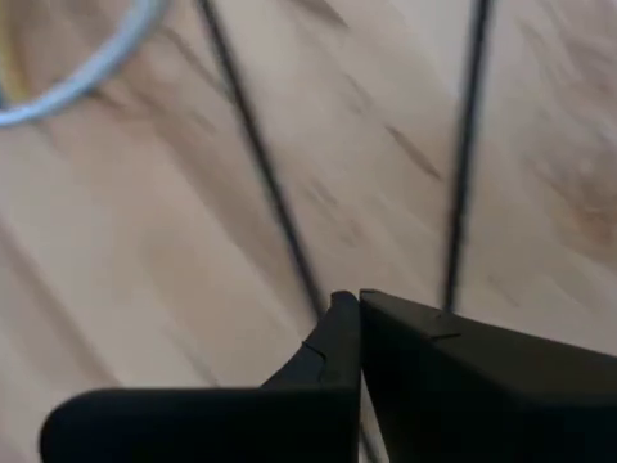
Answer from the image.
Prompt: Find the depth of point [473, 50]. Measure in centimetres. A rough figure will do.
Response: ~12 centimetres

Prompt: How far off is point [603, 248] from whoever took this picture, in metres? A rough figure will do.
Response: ~0.12 metres

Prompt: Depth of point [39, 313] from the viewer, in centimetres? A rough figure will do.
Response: ~19 centimetres

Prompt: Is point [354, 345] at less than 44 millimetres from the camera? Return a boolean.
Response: False

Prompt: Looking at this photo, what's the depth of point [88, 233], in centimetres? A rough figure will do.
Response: ~17 centimetres

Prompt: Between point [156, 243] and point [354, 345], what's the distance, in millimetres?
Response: ~117 millimetres

